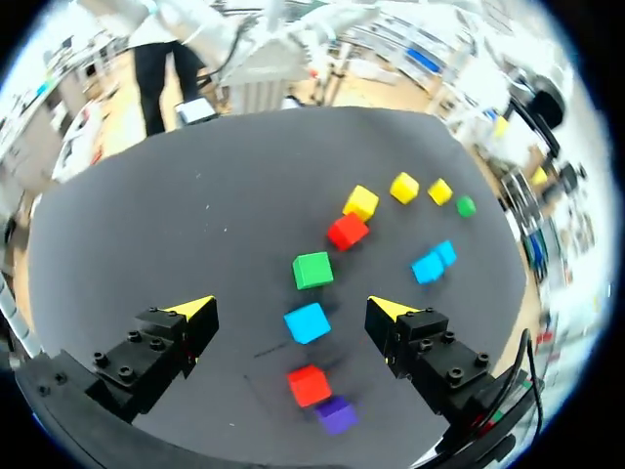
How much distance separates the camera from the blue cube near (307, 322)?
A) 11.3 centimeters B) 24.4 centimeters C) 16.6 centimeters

C)

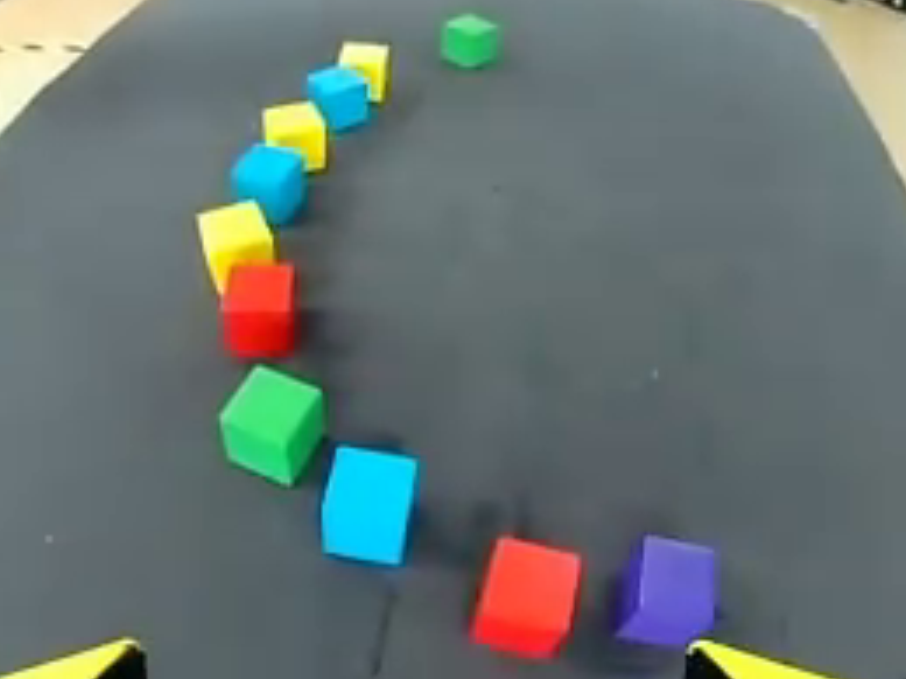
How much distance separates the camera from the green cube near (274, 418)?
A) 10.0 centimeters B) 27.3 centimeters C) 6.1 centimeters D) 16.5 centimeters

B)

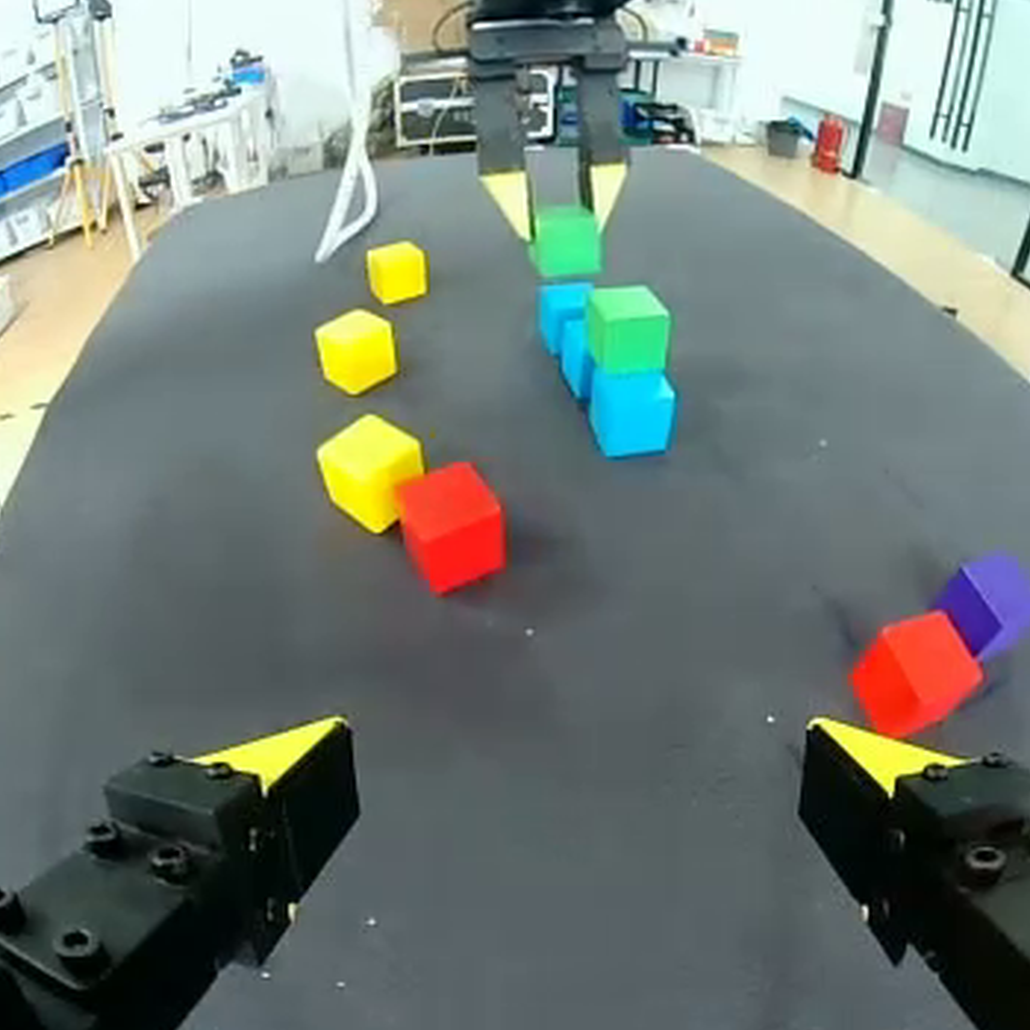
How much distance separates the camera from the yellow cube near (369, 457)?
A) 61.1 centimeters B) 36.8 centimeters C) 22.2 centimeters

C)

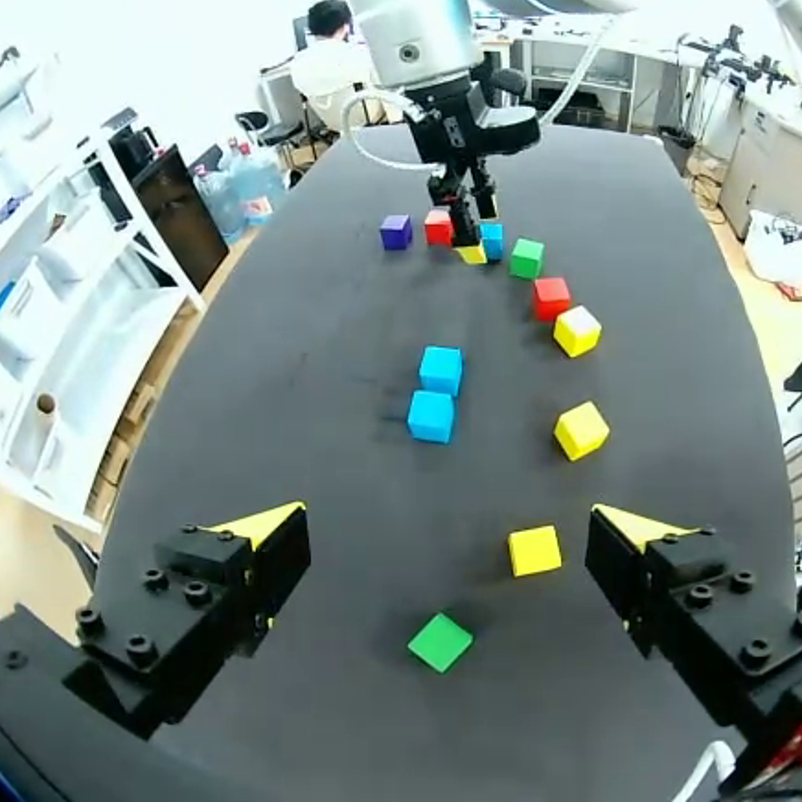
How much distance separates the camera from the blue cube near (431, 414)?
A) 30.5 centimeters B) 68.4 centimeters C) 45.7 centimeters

A)

